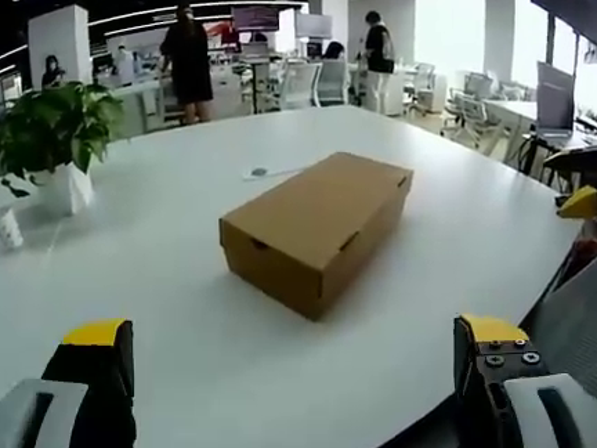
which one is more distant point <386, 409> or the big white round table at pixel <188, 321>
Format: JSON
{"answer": "big white round table at pixel <188, 321>"}
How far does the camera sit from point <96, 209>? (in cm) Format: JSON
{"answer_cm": 55.4}
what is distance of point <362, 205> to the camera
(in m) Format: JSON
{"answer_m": 0.384}
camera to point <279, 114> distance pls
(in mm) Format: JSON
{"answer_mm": 1189}
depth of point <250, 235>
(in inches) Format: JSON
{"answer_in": 13.1}
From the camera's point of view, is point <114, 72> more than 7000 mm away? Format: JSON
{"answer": false}
